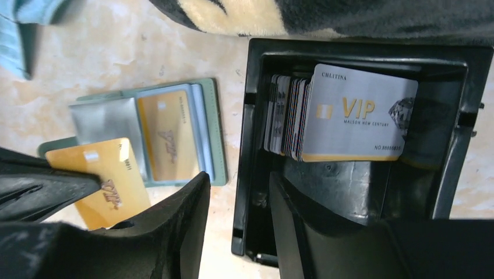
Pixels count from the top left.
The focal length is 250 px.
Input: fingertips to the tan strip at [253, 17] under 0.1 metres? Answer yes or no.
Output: Yes.
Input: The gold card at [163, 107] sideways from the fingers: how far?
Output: For the gold card at [163, 107]: 7.5 centimetres left.
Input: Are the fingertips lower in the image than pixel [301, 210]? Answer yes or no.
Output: No.
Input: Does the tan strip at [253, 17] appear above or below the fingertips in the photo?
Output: In the photo, the tan strip at [253, 17] is above the fingertips.
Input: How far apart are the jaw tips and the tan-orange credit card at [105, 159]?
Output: 10.8 centimetres, roughly.
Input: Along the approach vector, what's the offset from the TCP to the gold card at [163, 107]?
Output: Something like 10.0 centimetres.
